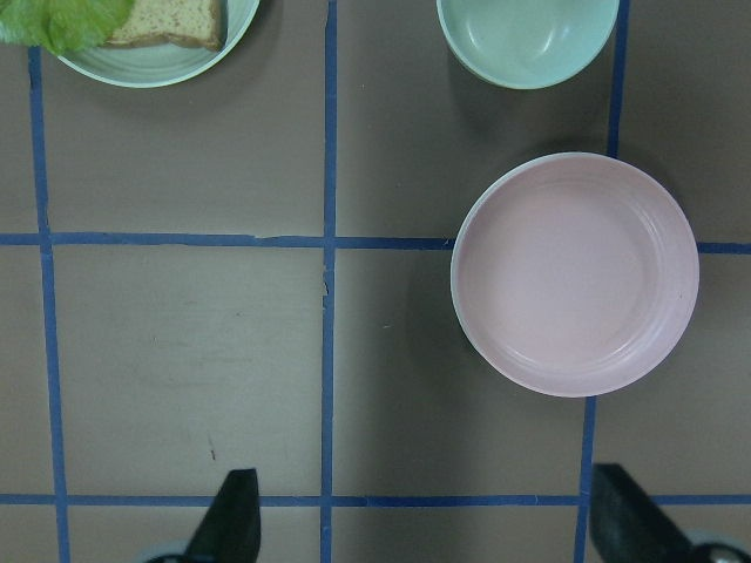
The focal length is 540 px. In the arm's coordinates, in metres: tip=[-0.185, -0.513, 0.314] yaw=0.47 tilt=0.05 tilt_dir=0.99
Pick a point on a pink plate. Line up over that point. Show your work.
Pink plate: pixel (575, 260)
Going straight down, the gripper lands at: (381, 315)
Offset right in the image: about 0.170 m
Offset up in the image: about 0.045 m
Image right, in the arm's axes = (cos(yaw), sin(yaw)) = (cos(0.47), sin(0.47)) = (0.892, 0.453)
Image up, in the arm's axes = (-sin(yaw), cos(yaw)) = (-0.453, 0.892)
Move = offset right * image right + offset up * image up = 0.170 * (0.892, 0.453) + 0.045 * (-0.453, 0.892) = (0.131, 0.117) m
Target = tip + move = (-0.185, -0.513) + (0.131, 0.117) = (-0.054, -0.396) m
Distance to move = sqrt(0.131^2 + 0.117^2) = 0.176 m
Lined up before moving (within 0.02 m)? 0.176 >= 0.02, so no
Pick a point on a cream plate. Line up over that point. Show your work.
Cream plate: pixel (144, 67)
Going straight down, the gripper lands at: (381, 315)
Offset right in the image: about -0.185 m
Offset up in the image: about 0.210 m
Image right, in the arm's axes = (cos(yaw), sin(yaw)) = (cos(0.47), sin(0.47)) = (0.892, 0.453)
Image up, in the arm's axes = (-sin(yaw), cos(yaw)) = (-0.453, 0.892)
Move = offset right * image right + offset up * image up = -0.185 * (0.892, 0.453) + 0.210 * (-0.453, 0.892) = (-0.260, 0.104) m
Target = tip + move = (-0.185, -0.513) + (-0.260, 0.104) = (-0.445, -0.409) m
Distance to move = sqrt((-0.260)^2 + 0.104^2) = 0.280 m
Lined up before moving (within 0.02 m)? 0.280 >= 0.02, so no
